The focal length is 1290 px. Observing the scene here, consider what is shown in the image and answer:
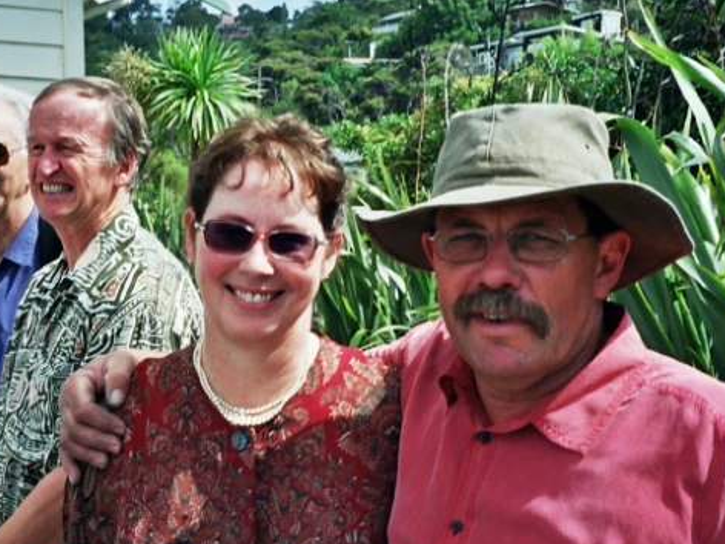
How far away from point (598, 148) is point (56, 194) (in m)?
1.44

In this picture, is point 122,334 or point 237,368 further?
point 122,334

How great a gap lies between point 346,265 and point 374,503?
10.3 ft

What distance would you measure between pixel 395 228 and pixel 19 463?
100 cm

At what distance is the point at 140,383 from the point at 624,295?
3.66 ft

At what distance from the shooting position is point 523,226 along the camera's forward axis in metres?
2.05

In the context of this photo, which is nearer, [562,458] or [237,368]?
[562,458]

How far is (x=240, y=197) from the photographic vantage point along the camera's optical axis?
7.38 ft

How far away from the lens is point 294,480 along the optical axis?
2.21 meters

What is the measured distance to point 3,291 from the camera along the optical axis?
12.6ft

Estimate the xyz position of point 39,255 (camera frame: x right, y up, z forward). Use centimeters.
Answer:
(-102, 5, 401)

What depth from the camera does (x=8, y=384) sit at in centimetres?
283

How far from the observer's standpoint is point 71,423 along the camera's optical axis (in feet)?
7.55

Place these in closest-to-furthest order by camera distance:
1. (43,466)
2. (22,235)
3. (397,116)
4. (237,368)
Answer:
(237,368), (43,466), (22,235), (397,116)

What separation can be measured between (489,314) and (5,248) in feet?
8.25

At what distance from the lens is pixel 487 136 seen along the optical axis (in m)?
2.11

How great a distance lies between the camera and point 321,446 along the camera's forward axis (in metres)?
2.24

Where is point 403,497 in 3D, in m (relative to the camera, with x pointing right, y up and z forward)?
(0.07, -0.37, 2.13)

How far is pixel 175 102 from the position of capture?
32.3m

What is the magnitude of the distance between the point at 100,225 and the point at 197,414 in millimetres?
923

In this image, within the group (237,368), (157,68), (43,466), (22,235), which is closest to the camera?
(237,368)

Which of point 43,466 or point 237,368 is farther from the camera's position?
point 43,466

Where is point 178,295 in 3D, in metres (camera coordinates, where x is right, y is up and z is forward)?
(-0.41, -0.05, 2.84)
